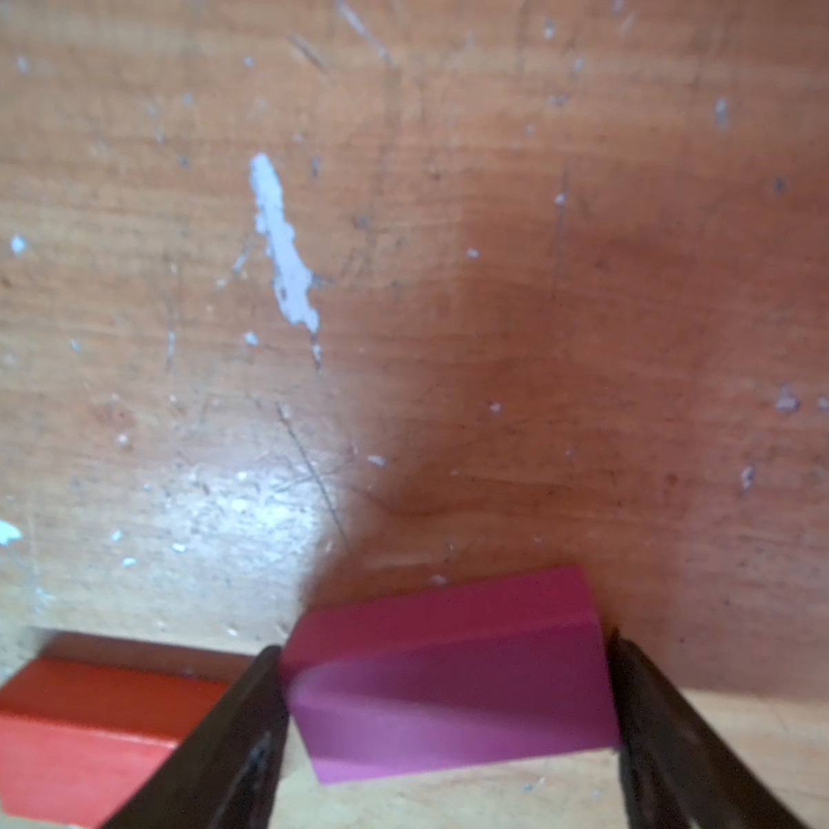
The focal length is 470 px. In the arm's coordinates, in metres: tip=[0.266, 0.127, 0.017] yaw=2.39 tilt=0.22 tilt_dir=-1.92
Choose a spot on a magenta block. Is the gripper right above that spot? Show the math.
Magenta block: pixel (445, 689)
Going straight down, the gripper lands at: (453, 670)
Error right in the picture ≈ -0.001 m
Error up in the picture ≈ 0.005 m (measured parallel to the ground, though from here the point appears below the landing spot)
Picture right, in the arm's axes = (cos(yaw), sin(yaw)) = (cos(2.39), sin(2.39)) = (-0.731, 0.683)
Picture up, in the arm's axes = (-sin(yaw), cos(yaw)) = (-0.683, -0.731)
Move = error right * picture right + error up * picture up = -0.001 * (-0.731, 0.683) + 0.005 * (-0.683, -0.731) = (-0.003, -0.004) m
Target = tip + move = (0.266, 0.127) + (-0.003, -0.004) = (0.263, 0.123) m
Length of the move = sqrt((-0.003)^2 + (-0.004)^2) = 0.005 m
Lined up (within 0.02 m)? 0.005 < 0.02, so yes
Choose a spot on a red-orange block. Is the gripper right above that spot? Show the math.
Red-orange block: pixel (88, 733)
Going straight down, the gripper lands at: (453, 670)
Error right in the picture ≈ -0.074 m
Error up in the picture ≈ -0.012 m
Picture right, in the arm's axes = (cos(yaw), sin(yaw)) = (cos(2.39), sin(2.39)) = (-0.731, 0.683)
Picture up, in the arm's axes = (-sin(yaw), cos(yaw)) = (-0.683, -0.731)
Move = error right * picture right + error up * picture up = -0.074 * (-0.731, 0.683) + (-0.012) * (-0.683, -0.731) = (0.062, -0.042) m
Target = tip + move = (0.266, 0.127) + (0.062, -0.042) = (0.328, 0.085) m
Length of the move = sqrt(0.062^2 + (-0.042)^2) = 0.075 m
Lined up (within 0.02 m)? 0.075 >= 0.02, so no
